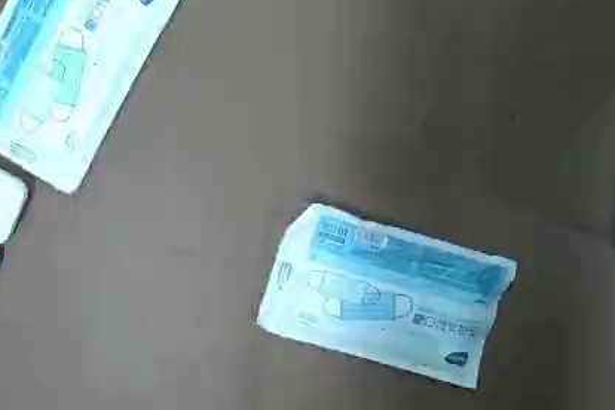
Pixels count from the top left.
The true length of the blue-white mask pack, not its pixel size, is two hundred forty-two millimetres.
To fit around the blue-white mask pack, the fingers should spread one hundred forty-two millimetres.
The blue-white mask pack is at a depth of five hundred ninety-seven millimetres.
